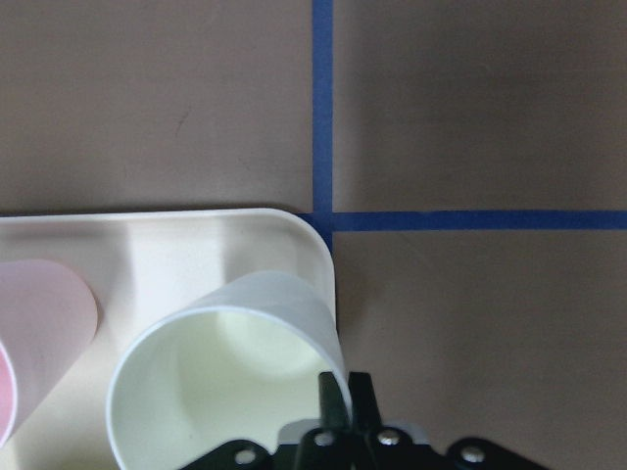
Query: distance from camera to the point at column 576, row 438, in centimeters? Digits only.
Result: 25.1
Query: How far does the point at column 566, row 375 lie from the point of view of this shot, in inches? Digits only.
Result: 9.6
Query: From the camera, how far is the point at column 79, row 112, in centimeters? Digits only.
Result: 22.5
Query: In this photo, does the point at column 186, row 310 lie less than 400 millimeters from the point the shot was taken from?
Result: yes
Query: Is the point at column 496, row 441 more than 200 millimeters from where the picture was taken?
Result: yes
